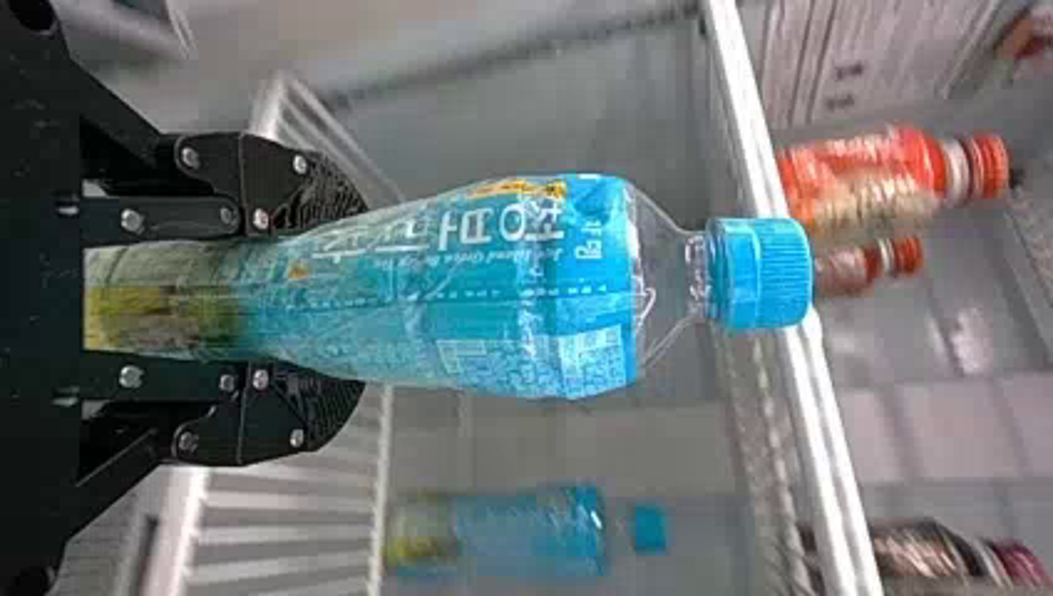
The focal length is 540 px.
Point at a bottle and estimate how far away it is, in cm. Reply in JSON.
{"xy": [517, 286], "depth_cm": 10.0}
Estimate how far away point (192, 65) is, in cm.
36.1
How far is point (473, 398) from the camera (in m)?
0.608
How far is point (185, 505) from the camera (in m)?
0.254
